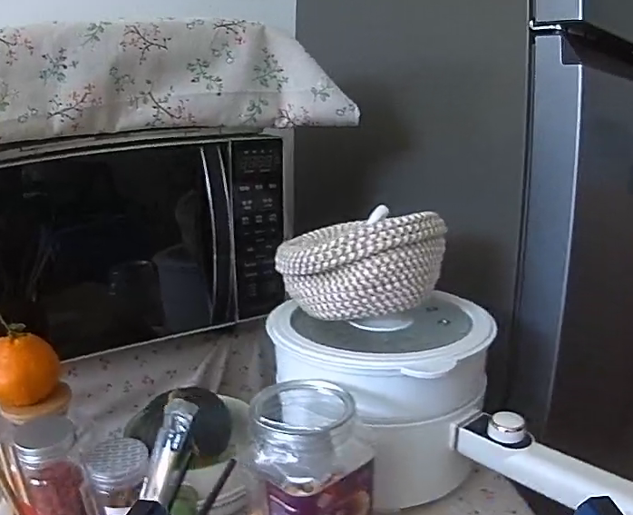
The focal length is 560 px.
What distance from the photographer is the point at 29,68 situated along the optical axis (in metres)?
0.525

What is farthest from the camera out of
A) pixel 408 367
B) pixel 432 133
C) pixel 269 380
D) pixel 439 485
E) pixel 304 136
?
pixel 304 136

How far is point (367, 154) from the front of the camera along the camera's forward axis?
0.871m

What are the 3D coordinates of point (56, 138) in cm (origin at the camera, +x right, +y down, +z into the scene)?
(-29.3, -14.3, 57.7)

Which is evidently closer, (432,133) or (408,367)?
(408,367)

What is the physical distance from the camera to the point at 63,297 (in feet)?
2.010

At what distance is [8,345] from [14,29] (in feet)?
1.102

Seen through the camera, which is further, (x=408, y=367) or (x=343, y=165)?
(x=343, y=165)

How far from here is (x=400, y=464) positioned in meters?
0.497

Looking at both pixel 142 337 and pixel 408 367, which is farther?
pixel 142 337

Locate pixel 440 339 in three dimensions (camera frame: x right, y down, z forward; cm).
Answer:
(11.9, 7.8, 52.6)

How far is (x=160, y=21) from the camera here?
1.954 feet

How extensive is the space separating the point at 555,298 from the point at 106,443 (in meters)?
0.499

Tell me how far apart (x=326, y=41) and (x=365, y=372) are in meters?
0.668

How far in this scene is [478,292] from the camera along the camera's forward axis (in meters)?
0.704

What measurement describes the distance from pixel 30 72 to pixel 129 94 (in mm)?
119

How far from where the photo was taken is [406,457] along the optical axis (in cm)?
49.6

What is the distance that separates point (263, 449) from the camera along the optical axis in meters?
0.423

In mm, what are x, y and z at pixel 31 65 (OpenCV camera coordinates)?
(-308, -217, 525)

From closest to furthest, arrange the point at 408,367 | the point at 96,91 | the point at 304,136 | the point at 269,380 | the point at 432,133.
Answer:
the point at 408,367 < the point at 96,91 < the point at 432,133 < the point at 269,380 < the point at 304,136

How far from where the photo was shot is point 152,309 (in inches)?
26.67

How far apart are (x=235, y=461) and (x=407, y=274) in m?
0.244

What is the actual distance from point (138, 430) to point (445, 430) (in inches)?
12.18
